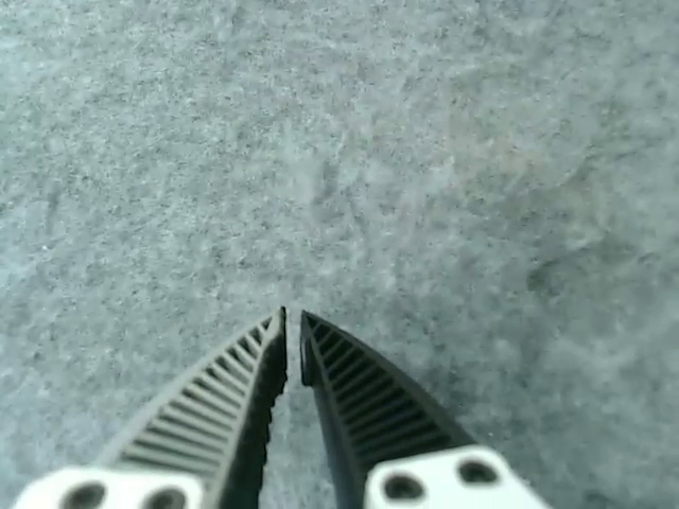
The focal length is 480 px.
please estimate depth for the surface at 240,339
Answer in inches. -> 4.7
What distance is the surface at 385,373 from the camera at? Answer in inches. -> 4.2
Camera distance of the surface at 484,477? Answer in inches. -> 3.1
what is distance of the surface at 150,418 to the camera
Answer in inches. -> 3.7
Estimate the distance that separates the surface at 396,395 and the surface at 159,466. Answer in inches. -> 1.8
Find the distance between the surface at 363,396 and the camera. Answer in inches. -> 3.9
